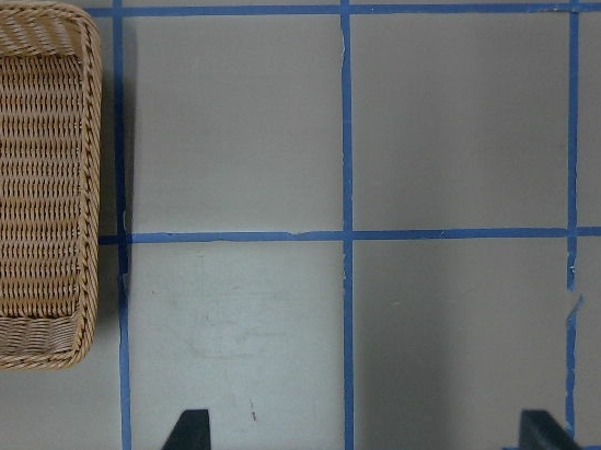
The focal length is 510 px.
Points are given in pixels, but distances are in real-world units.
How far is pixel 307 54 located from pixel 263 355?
1.057 feet

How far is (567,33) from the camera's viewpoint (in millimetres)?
525

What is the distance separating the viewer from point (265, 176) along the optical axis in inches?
21.23

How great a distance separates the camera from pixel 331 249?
1.763 ft

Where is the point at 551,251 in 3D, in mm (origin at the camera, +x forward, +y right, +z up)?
(528, 268, -28)

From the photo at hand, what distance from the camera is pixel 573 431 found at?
1.738 feet

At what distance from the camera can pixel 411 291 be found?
53.4 centimetres

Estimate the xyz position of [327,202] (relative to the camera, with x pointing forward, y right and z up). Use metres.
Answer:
(0.537, 0.029, 0.024)

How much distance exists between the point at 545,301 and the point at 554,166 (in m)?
0.144

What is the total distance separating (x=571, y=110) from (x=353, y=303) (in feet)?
1.016

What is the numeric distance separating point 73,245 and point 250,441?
280mm

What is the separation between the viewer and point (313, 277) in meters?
0.538

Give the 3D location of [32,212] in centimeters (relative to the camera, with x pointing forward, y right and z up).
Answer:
(54.5, -28.1, 1.2)

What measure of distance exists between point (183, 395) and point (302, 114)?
12.84 inches

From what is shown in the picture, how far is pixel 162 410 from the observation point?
1.791ft

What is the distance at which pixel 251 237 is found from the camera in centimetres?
54.0

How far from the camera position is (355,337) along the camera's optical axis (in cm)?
53.7

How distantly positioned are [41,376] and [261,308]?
0.247 metres
